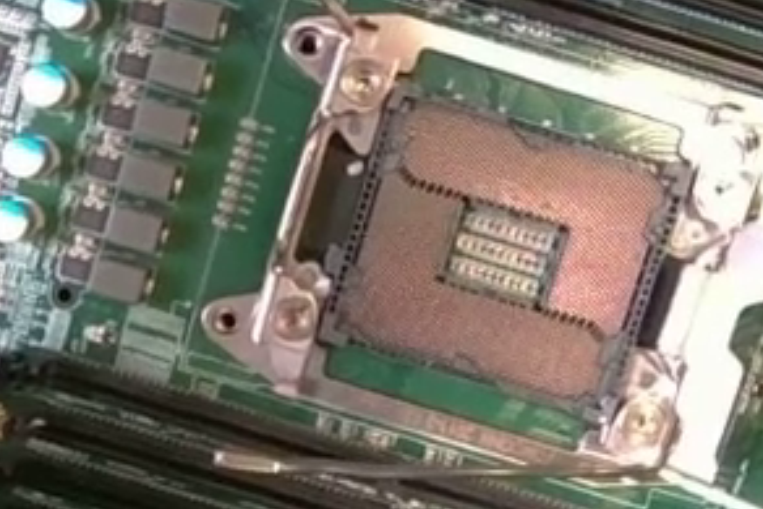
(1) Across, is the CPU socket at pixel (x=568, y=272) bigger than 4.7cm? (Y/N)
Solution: Y.
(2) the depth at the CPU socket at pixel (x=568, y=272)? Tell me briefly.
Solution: From the lens, the CPU socket at pixel (x=568, y=272) is about 19.9cm away.
